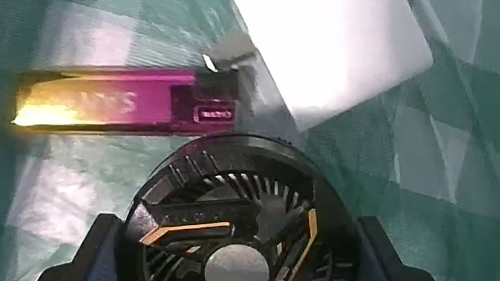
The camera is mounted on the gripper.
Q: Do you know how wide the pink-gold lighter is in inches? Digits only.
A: 0.9
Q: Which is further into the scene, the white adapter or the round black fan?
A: white adapter
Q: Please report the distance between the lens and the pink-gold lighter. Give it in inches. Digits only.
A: 6.0
